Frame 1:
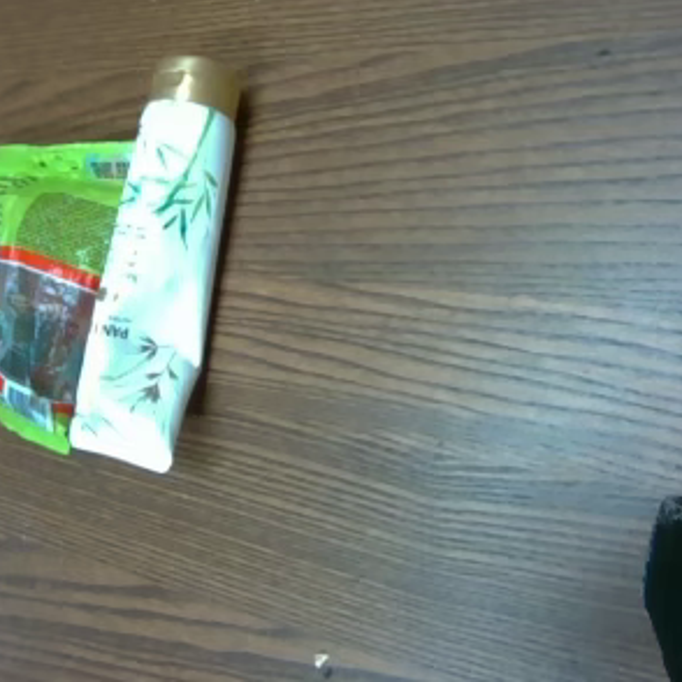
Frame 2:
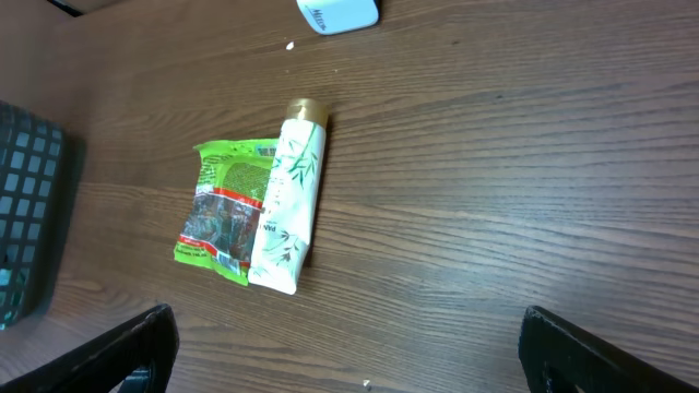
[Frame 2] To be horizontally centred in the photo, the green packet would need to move right.
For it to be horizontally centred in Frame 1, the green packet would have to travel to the right.
